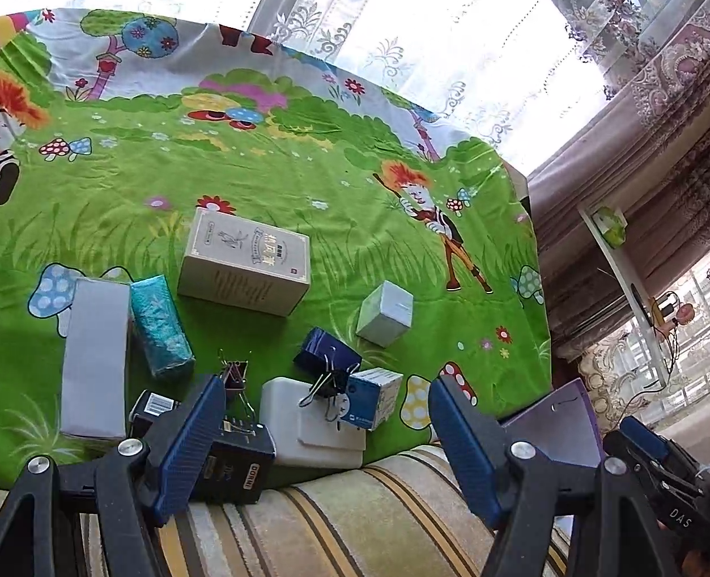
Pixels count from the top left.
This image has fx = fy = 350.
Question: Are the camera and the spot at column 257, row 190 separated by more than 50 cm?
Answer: no

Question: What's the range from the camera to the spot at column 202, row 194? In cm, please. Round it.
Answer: 32 cm

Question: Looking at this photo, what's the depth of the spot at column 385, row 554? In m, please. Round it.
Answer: 0.16 m

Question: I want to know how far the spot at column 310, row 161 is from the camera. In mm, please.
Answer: 443 mm

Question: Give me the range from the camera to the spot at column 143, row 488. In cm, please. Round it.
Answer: 6 cm

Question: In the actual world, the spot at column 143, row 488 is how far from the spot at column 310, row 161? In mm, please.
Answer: 441 mm

